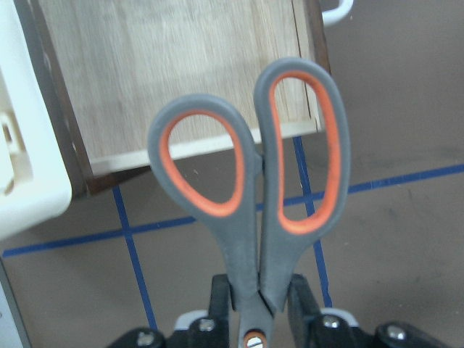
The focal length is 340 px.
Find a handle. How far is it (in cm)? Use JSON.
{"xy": [287, 237], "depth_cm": 14.2}
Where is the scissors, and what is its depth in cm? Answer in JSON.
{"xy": [258, 286], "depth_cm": 15.2}
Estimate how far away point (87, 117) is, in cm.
29.1
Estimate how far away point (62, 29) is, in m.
0.281
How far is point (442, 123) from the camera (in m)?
0.390
